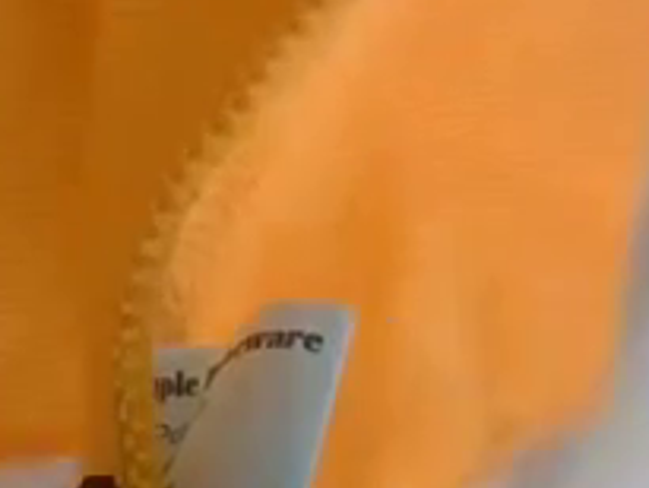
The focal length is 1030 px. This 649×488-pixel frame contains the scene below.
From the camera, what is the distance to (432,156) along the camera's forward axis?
0.201 m

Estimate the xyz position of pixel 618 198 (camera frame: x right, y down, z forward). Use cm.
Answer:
(6.2, -0.9, 25.0)

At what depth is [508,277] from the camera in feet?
0.758

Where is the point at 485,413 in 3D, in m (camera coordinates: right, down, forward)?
(0.034, 0.037, 0.239)

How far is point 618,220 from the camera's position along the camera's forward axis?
0.831 feet

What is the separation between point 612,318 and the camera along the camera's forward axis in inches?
10.53

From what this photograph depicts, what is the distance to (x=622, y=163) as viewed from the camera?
0.247 m

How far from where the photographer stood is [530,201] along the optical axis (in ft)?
0.749

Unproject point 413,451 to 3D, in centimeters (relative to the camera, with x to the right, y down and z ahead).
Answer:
(1.8, 4.3, 22.3)

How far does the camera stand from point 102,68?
0.147 meters

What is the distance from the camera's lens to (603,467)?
30.0 centimetres

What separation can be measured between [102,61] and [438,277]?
0.090 meters

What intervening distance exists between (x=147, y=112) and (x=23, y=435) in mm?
53

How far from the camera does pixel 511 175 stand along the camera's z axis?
22.1 cm
